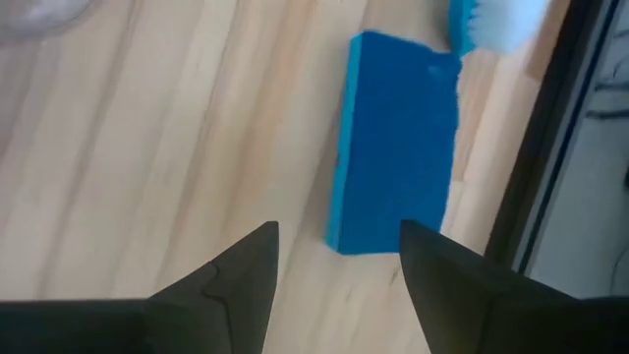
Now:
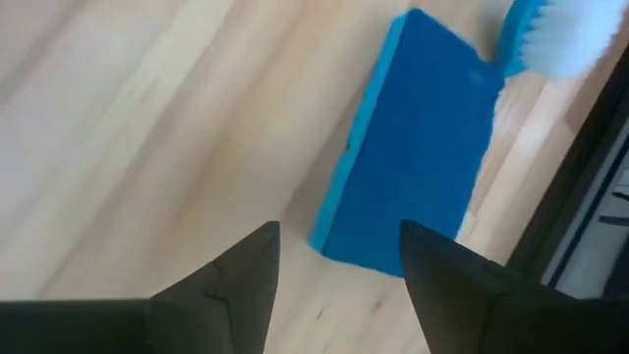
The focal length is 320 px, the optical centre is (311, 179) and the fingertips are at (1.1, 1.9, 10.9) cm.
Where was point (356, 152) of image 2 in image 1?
[346, 166]
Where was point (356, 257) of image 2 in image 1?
[365, 247]
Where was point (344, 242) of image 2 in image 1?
[354, 238]
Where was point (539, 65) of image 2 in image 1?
[487, 43]
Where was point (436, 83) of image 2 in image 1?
[401, 87]
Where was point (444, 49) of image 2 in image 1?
[401, 57]
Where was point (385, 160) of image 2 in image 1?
[372, 165]
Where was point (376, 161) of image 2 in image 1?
[365, 168]
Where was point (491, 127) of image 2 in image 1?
[457, 107]
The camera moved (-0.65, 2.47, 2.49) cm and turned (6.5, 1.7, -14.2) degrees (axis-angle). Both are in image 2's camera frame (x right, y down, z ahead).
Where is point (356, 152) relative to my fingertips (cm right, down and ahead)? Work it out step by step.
In image 1: (346, 166)
Lens distortion: small
Without the rotation = (346, 166) rotated by (-6.5, -1.7, 14.2) degrees = (334, 210)
Parallax in y = 210 - 152 = 58 px
Pixels from centre = 210 - 179 = 31 px
Depth = (focal length * move down - pixels from centre * move ahead) / parallax = (320 * 2.47 - 31 * 2.49) / 58 = (790.4 - 77.19) / 58 = 713.21 / 58 = 12.3 cm
Right of the camera = (x - centre x) * depth / focal length = (356 - 311) * 12.3 / 320 = 1.7 cm
Down from the camera = (y - centre y) * depth / focal length = (152 - 179) * 12.3 / 320 = -1.0 cm
From the fingertips = (right, down, depth) - fingertips = (1.7, -1.0, 12.3) - (1.1, 1.9, 10.9) = (0.6, -2.9, 1.4) cm
Is that point where the fingertips would close? no
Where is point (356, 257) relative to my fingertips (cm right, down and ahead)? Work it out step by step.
In image 1: (365, 247)
Lens distortion: small
Without the rotation = (365, 247) rotated by (-6.5, -1.7, 14.2) degrees = (334, 296)
Parallax in y = 296 - 257 = 39 px
Pixels from centre = 296 - 179 = 117 px
Depth = (focal length * move down - pixels from centre * move ahead) / parallax = (320 * 2.47 - 117 * 2.49) / 39 = (790.4 - 291.33) / 39 = 499.07 / 39 = 12.8 cm
Right of the camera = (x - centre x) * depth / focal length = (356 - 311) * 12.8 / 320 = 1.8 cm
Down from the camera = (y - centre y) * depth / focal length = (257 - 179) * 12.8 / 320 = 3.1 cm
From the fingertips = (right, down, depth) - fingertips = (1.8, 3.1, 12.8) - (1.1, 1.9, 10.9) = (0.7, 1.2, 1.9) cm
Is that point where the fingertips would close? no
